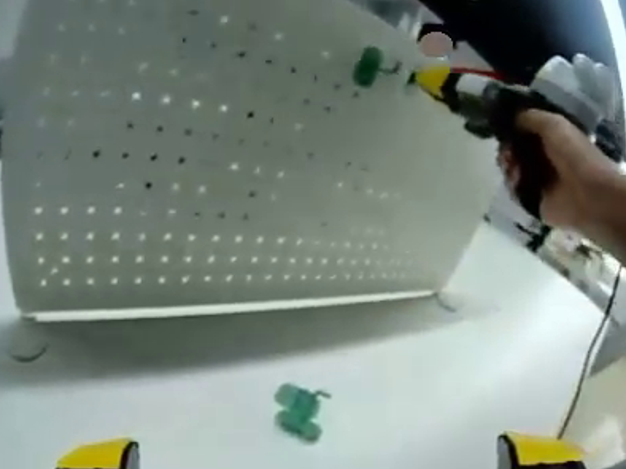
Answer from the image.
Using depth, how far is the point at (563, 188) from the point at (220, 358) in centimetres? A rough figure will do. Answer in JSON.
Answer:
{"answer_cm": 35}
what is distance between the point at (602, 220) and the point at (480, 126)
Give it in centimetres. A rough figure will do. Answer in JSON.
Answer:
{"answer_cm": 14}
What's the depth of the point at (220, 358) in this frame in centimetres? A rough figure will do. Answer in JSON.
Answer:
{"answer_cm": 33}
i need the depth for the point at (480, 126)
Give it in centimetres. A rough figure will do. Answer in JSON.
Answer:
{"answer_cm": 27}
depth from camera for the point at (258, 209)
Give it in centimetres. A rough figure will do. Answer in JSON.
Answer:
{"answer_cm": 35}
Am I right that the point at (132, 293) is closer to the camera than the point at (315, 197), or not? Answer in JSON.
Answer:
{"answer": true}
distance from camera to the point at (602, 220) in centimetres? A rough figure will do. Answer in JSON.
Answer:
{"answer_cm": 18}
